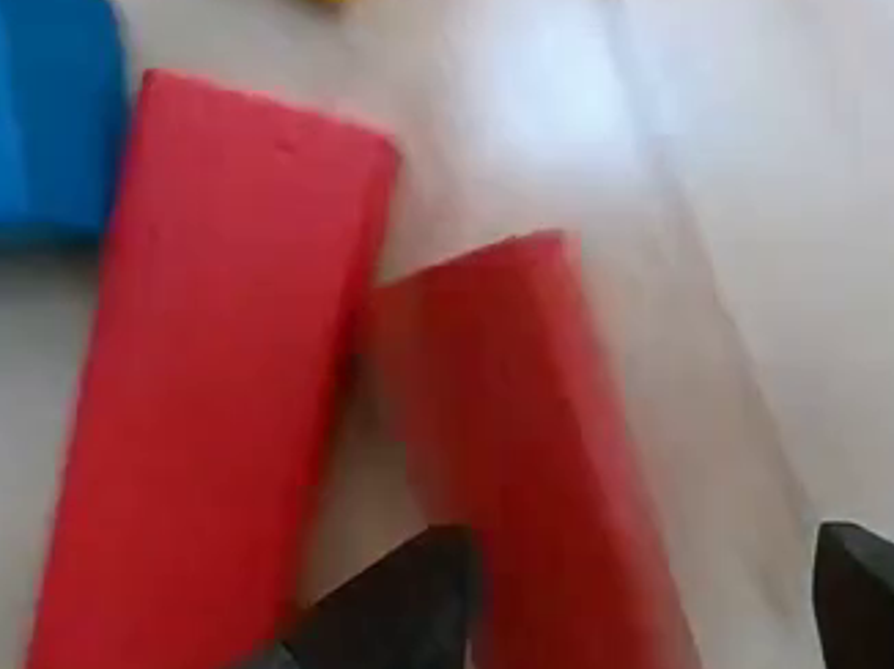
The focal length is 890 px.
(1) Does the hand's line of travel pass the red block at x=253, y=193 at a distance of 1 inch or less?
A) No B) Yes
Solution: A
